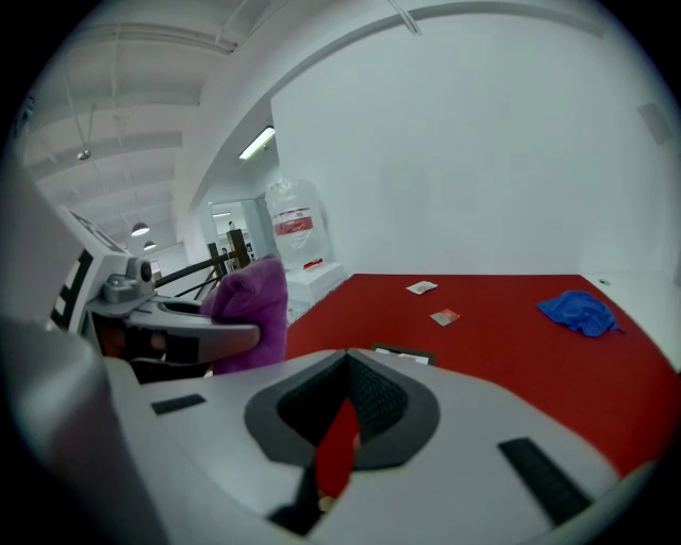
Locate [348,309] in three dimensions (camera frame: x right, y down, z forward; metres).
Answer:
(0.022, 0.146, 0.591)

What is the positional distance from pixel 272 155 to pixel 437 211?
4.21m

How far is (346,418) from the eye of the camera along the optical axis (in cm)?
22.3

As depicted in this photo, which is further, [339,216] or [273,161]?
[273,161]

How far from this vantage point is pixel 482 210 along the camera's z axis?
505 millimetres

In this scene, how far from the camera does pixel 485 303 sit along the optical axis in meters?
0.41

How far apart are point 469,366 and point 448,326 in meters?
0.14

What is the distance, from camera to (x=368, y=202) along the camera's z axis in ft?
2.48

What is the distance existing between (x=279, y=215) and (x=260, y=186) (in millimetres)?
4253

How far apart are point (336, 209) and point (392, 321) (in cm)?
66.5

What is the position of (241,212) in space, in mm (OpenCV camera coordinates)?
(-3183, -1815, 4382)

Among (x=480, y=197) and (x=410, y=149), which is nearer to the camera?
(x=480, y=197)

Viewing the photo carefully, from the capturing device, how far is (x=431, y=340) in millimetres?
357

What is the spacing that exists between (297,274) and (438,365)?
2.355 feet

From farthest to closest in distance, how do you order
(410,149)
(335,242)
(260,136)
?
(260,136) > (335,242) > (410,149)

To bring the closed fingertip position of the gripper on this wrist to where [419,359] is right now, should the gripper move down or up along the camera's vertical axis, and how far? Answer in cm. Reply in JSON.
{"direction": "down", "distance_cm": 14.0}

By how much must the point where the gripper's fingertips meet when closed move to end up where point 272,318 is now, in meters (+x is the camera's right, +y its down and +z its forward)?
(-0.052, -0.012, 0.020)

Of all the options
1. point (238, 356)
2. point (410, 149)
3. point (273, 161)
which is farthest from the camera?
point (273, 161)

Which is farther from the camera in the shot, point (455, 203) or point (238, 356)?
point (455, 203)

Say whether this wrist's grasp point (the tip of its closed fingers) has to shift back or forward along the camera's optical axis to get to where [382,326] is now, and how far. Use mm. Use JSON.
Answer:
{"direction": "forward", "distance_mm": 353}

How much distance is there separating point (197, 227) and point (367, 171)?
466.5 cm

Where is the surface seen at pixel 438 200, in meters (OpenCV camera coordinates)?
(0.406, -0.294, 0.588)

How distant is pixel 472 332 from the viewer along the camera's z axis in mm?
334

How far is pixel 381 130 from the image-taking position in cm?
59.2

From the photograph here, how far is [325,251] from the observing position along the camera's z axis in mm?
857

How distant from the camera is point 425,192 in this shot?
0.61 meters

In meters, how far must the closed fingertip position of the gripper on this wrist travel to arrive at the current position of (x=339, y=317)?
0.46
